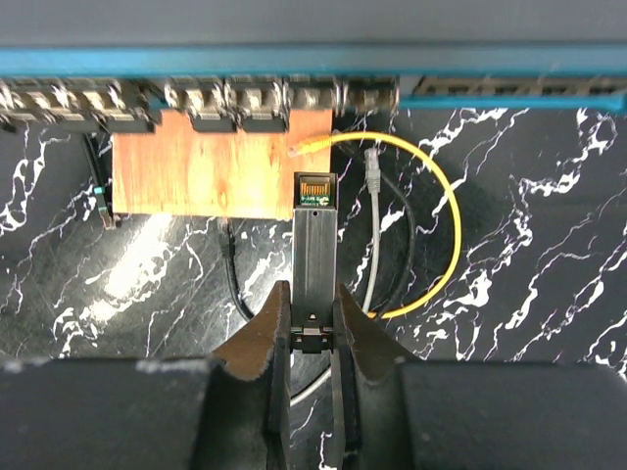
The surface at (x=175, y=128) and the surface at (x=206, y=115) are 0.311 meters apart.
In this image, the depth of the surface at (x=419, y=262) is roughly 0.412 meters.
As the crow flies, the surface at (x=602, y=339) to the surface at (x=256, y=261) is 0.391 meters.
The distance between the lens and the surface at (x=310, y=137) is 0.388 meters.
